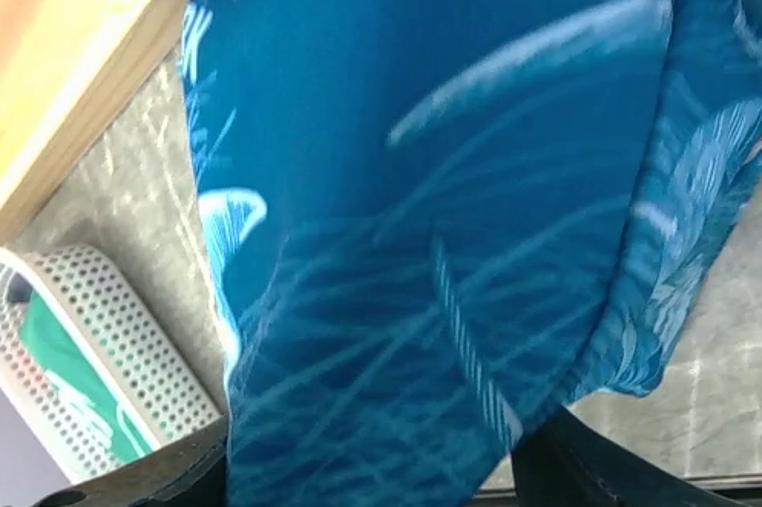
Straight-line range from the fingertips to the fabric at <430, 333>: 6.9 centimeters.
